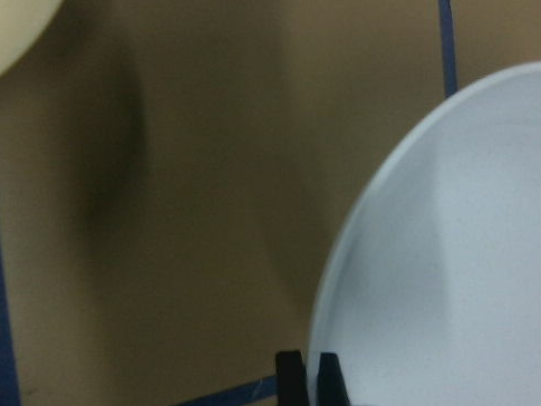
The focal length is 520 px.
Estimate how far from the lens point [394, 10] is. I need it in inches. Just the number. 11.1
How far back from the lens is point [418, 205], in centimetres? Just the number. 17.7
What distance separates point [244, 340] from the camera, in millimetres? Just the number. 248
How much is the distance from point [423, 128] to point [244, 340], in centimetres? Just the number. 14.0
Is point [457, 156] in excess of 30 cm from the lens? No.
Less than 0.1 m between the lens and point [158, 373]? No.
